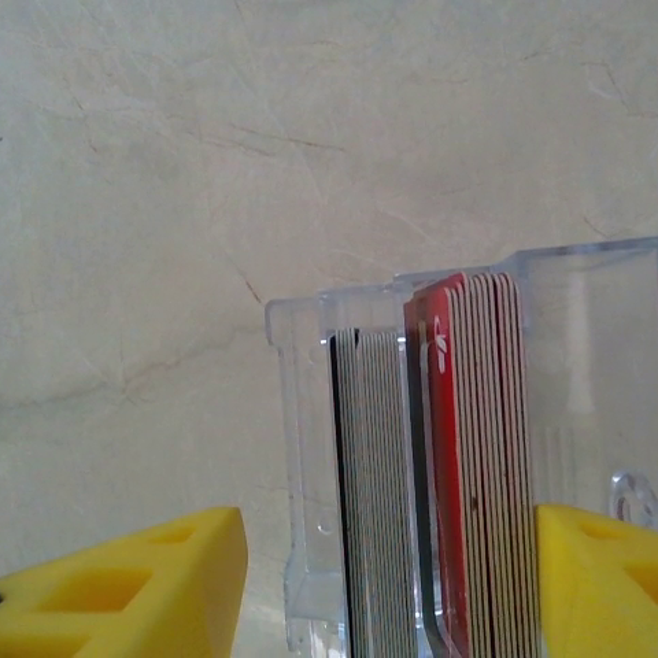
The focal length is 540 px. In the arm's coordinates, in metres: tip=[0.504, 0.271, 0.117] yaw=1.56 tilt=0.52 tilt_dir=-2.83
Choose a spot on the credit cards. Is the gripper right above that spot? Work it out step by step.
Credit cards: at (479, 480)
Going straight down, the gripper lands at: (396, 510)
Gap right in the picture ≈ 0.017 m
Gap up in the picture ≈ 0.009 m
Picture right, in the arm's axes = (cos(yaw), sin(yaw)) = (cos(1.56), sin(1.56)) = (0.011, 1.000)
Picture up, in the arm's axes = (-sin(yaw), cos(yaw)) = (-1.000, 0.011)
Move = gap right * picture right + gap up * picture up = 0.017 * (0.011, 1.000) + 0.009 * (-1.000, 0.011) = (-0.009, 0.017) m
Goal = tip + move = (0.504, 0.271) + (-0.009, 0.017) = (0.495, 0.288) m
Distance to move = sqrt((-0.009)^2 + 0.017^2) = 0.019 m
Lined up (within 0.02 m)? 0.019 < 0.02, so yes
